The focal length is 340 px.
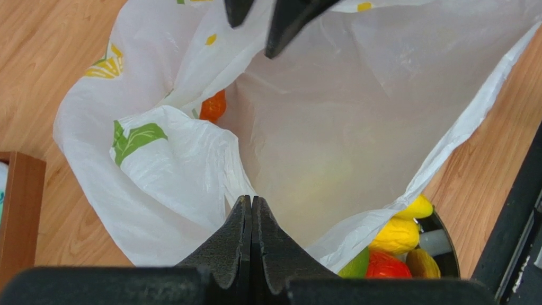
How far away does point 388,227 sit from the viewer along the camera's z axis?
1.028 ft

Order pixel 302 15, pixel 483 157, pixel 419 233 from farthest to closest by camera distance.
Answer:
pixel 483 157 → pixel 419 233 → pixel 302 15

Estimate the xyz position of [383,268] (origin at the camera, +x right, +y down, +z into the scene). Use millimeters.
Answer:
(91, 94, 280)

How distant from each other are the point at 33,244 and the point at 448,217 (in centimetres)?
44.7

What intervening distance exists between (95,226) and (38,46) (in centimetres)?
24.4

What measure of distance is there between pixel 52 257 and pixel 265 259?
37.0cm

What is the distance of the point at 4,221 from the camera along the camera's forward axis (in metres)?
0.32

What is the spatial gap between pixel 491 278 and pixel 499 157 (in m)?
0.13

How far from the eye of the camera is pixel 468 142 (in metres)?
0.39

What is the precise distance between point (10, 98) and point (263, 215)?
16.88 inches

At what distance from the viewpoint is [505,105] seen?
405mm

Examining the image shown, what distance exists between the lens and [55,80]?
0.41 m

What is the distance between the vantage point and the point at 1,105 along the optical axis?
39.9cm

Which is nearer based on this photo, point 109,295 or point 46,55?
point 109,295

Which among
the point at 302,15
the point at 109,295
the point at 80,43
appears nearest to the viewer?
the point at 109,295

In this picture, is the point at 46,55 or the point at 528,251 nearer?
the point at 528,251

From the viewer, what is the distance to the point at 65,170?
1.246 ft

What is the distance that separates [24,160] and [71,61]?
14.0 centimetres

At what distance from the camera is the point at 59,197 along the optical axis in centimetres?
37.2

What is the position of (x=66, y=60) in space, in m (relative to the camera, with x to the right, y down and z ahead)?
(-0.253, -0.114, 0.414)

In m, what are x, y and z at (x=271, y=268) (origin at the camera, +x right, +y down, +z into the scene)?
(0.000, 0.026, 0.077)

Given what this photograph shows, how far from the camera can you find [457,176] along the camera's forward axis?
383mm
